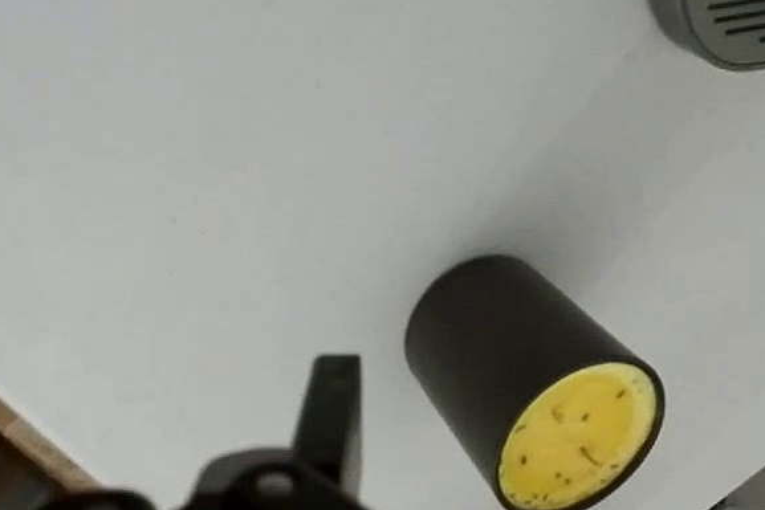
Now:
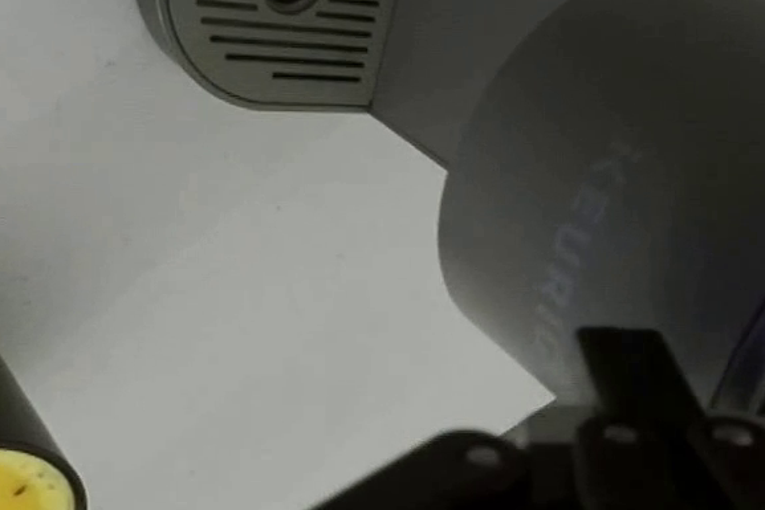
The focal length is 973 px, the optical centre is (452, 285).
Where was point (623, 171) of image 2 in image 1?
out of view
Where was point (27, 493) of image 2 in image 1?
[624, 396]
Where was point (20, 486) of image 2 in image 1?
[621, 391]
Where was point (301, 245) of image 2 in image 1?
[764, 179]
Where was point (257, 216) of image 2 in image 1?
[730, 160]
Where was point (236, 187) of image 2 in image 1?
[714, 138]
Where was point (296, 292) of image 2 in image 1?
[759, 220]
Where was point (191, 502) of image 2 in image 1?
[679, 409]
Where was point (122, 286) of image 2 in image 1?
[631, 233]
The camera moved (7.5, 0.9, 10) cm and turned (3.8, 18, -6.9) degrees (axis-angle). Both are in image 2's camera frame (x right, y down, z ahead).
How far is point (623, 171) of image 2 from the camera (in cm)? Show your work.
In image 1: out of view, so can't triangulate
Depth ~ 20.5 cm
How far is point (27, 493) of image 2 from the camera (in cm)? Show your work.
In image 1: (624, 396)
Lens distortion: small
With the camera's turn undone = (624, 396) rotated by (-3.8, -18, 6.9) degrees = (298, 463)
Shift in x = 298 - 27 = 271 px
Pixels from centre = 298 - 452 = -154 px
Depth = (focal length * move right - pixels from centre * move ahead) / shift = (973 * 7.5 - (-154) * 10) / 271 = (7297.5 - (-1540)) / 271 = 8837.5 / 271 = 32.6 cm
